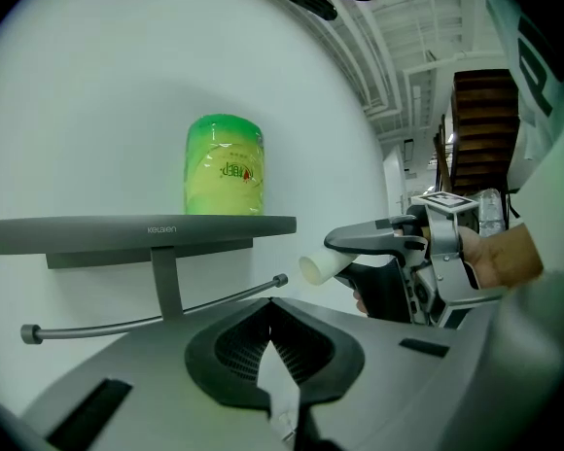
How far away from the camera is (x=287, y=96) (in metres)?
0.32

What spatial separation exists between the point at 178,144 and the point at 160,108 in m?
0.06

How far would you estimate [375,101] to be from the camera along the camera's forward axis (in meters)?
1.51

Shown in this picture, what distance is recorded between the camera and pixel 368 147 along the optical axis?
46.13 inches

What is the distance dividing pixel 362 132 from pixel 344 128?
64.5cm

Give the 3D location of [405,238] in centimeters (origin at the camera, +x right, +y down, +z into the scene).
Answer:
(13.1, 1.4, 13.0)

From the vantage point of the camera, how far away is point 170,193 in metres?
0.15

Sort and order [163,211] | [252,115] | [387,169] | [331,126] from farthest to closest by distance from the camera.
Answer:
[387,169] → [331,126] → [252,115] → [163,211]

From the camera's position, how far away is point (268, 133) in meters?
0.27

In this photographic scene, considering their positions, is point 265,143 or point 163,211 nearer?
point 163,211

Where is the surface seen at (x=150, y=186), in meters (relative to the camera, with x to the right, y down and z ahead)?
(-0.150, -0.045, 0.128)

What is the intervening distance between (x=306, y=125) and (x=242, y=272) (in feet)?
1.38

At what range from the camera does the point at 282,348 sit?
0.294 feet

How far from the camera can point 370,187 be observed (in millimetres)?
1016

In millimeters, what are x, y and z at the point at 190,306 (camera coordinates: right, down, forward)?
(-121, 110, 161)

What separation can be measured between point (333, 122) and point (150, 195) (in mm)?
690

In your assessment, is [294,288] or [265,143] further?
[294,288]

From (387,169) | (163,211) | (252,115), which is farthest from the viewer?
(387,169)

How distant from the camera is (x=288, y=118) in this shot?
1.042 ft

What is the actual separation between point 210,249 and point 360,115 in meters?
1.82

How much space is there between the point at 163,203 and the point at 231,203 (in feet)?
0.32

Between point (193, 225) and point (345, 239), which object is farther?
point (345, 239)

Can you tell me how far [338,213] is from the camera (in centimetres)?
49.8
